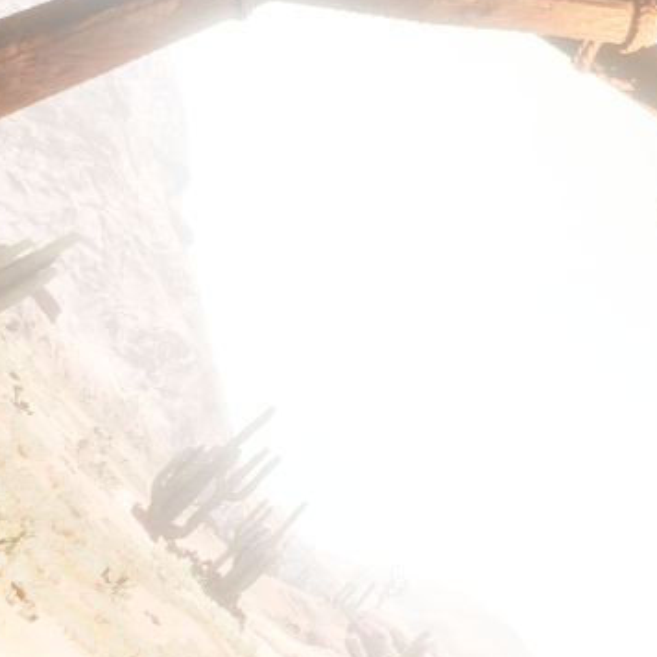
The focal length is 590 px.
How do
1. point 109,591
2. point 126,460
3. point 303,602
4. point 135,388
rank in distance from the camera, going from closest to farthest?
point 109,591 → point 126,460 → point 303,602 → point 135,388

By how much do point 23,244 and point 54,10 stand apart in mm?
17175

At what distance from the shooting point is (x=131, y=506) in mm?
21238

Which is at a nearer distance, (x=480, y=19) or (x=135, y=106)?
(x=480, y=19)

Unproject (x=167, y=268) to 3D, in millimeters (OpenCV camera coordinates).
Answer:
(-15350, -6075, 61618)

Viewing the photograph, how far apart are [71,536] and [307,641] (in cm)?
1990

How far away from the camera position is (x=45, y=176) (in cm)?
4877

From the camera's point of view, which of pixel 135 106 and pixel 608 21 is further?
pixel 135 106

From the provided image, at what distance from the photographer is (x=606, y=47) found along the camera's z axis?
2.43 metres

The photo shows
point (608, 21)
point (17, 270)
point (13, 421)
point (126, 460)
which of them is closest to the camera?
point (608, 21)

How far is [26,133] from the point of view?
49.5 m

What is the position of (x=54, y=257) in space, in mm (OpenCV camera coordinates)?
(-8024, -2190, 19283)

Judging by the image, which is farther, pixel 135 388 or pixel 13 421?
pixel 135 388

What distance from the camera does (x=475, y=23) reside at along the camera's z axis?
2360 millimetres

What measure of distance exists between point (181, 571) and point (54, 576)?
8.55 m

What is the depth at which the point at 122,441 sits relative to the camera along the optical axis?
1287 inches

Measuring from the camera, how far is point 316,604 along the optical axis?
31787 millimetres

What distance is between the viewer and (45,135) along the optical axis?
168ft

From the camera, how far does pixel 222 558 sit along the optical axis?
1969 centimetres

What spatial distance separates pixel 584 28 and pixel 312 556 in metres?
74.6

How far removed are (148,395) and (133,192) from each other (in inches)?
849

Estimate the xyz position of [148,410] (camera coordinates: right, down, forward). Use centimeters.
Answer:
(-1308, 611, 4755)

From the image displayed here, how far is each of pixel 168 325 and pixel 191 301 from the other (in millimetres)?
11575
